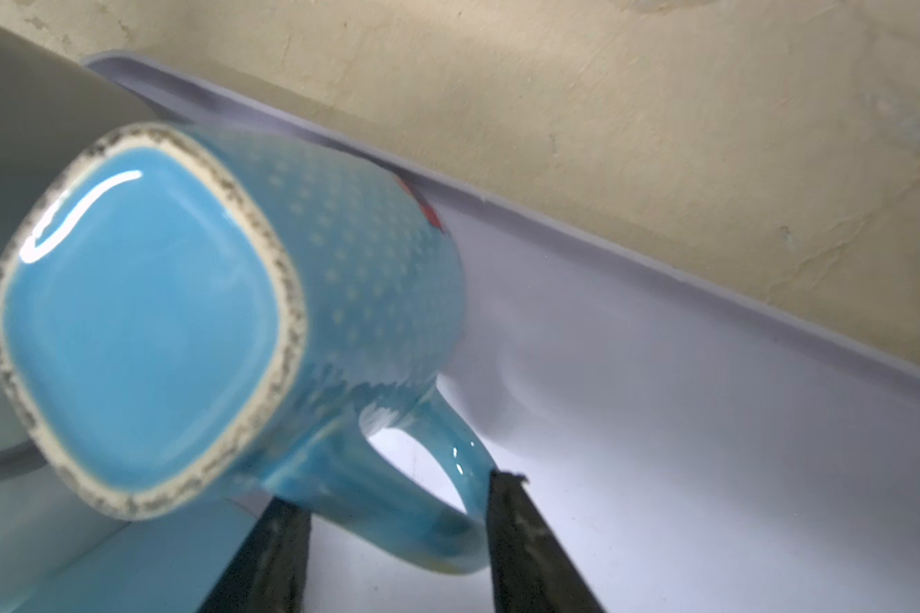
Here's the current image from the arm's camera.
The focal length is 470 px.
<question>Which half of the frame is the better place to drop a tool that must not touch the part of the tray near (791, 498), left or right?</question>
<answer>Left.</answer>
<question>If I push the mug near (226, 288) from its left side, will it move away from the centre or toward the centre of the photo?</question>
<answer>Toward the centre.</answer>
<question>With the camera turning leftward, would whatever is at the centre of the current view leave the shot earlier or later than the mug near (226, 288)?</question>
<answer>Earlier.</answer>
